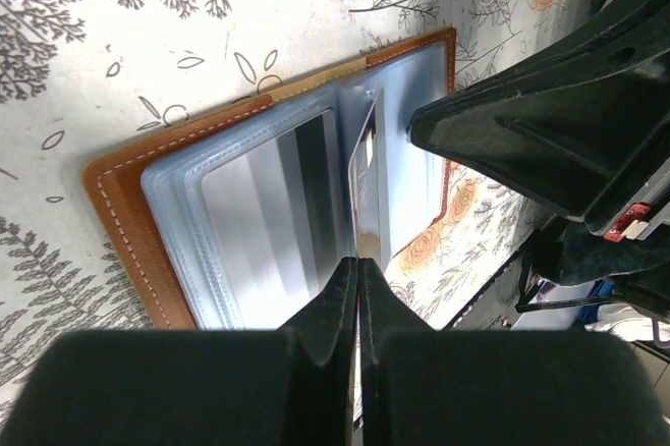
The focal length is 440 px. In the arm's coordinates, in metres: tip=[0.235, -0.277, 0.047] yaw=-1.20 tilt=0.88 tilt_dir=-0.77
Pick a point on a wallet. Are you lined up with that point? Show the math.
Wallet: pixel (287, 183)
Going straight down, the gripper lands at: (306, 230)
Error right in the picture ≈ -0.007 m
Error up in the picture ≈ 0.022 m
Picture right, in the arm's axes = (cos(yaw), sin(yaw)) = (cos(-1.20), sin(-1.20)) = (0.362, -0.932)
Picture up, in the arm's axes = (-sin(yaw), cos(yaw)) = (0.932, 0.362)
Move = error right · picture right + error up · picture up = -0.007 · (0.362, -0.932) + 0.022 · (0.932, 0.362) = (0.018, 0.014) m
New position = tip + move = (0.235, -0.277) + (0.018, 0.014) = (0.253, -0.263) m
Distance to move = √(0.018² + 0.014²) = 0.023 m
Lined up (within 0.02 m)? 0.023 ≥ 0.02, so no
